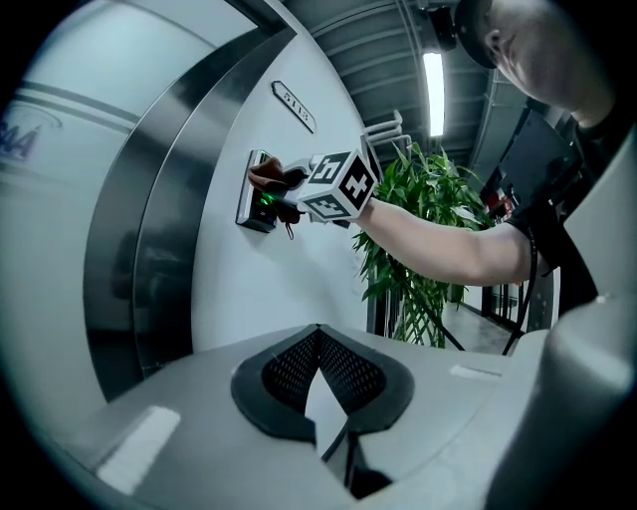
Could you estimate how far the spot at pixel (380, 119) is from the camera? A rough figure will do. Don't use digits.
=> One hundred sixty-two centimetres
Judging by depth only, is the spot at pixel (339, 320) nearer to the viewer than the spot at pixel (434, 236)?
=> No
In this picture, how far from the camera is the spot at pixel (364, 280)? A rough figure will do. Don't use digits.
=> Ninety-five centimetres
